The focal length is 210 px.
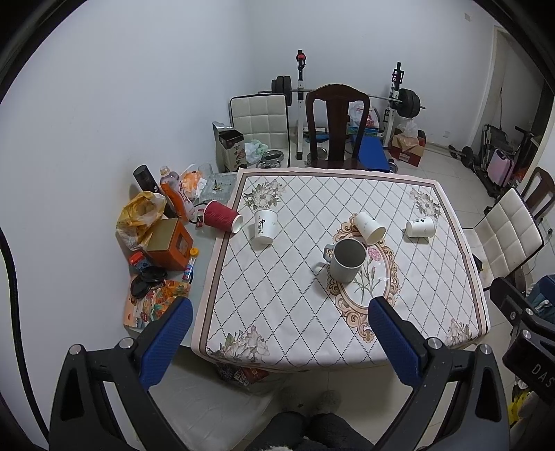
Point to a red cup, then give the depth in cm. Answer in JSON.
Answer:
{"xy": [222, 217], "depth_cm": 62.4}

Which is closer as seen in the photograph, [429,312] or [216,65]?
[429,312]

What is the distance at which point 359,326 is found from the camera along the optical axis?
46.6cm

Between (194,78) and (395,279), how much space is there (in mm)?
1168

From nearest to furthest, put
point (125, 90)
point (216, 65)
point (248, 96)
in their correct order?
point (125, 90) → point (216, 65) → point (248, 96)

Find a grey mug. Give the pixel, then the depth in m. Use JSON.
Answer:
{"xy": [346, 260], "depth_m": 0.510}

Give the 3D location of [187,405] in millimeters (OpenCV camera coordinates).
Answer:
(-296, 553, 472)

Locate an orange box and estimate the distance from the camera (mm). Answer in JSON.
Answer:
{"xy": [170, 248], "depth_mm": 519}

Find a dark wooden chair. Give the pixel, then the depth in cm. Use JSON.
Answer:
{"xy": [335, 128], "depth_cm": 122.7}

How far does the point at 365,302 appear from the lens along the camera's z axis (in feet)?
1.643

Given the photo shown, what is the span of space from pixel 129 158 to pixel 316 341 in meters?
0.745

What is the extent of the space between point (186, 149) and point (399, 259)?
95.2 centimetres

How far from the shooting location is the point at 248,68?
4.952 ft

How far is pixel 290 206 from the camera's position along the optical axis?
2.342 feet

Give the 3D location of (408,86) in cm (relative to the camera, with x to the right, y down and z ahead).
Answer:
(146.9, -166.4, 162.6)

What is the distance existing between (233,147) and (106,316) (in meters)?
1.052

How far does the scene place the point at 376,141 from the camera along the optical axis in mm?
1818

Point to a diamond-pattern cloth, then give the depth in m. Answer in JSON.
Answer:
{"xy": [278, 295], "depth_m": 0.537}

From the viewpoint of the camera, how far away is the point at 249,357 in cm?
44.5

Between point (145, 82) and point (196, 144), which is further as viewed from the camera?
point (196, 144)

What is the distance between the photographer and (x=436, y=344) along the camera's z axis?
6.0cm

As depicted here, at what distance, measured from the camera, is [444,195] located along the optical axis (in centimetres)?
70.7
